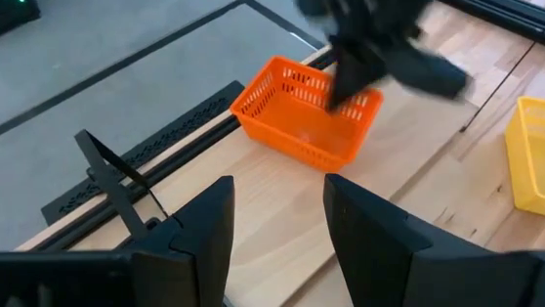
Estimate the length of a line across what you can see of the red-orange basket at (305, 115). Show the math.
Real span ≈ 16.1 cm
Opposite edges: (250, 83), (365, 137)
Apparent span = √((365 − 250)² + (137 − 83)²) = 127 px
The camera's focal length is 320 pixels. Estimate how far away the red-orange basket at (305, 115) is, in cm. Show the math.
Distance = focal length × real span ÷ apparent span = 320 × 16.1 ÷ 127 = 40.6 cm
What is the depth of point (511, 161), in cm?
41.7
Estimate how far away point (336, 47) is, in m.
0.301
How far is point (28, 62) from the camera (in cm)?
198.1
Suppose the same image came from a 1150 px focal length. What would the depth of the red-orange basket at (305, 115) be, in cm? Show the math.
Distance = focal length × real span ÷ apparent span = 1150 × 16.1 ÷ 127 = 145.8 cm
